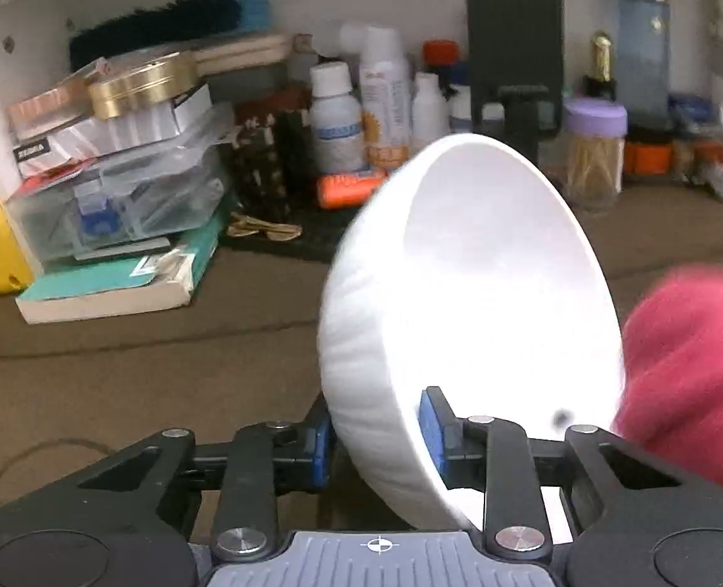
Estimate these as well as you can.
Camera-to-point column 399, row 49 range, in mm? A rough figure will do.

From the viewpoint of this photo, point column 399, row 49 is 325 millimeters away.

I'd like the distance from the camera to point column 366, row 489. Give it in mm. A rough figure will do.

In this image, the depth of point column 366, row 489 is roughly 169 millimeters.

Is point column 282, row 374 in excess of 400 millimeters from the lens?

No

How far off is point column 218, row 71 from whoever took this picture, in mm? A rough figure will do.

By my estimate, point column 218, row 71 is 324 millimeters from the camera.

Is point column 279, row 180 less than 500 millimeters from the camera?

Yes

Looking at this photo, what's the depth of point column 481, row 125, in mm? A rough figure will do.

Measured from the camera, point column 481, row 125 is 292 millimeters away.

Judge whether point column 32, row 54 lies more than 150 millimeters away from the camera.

Yes

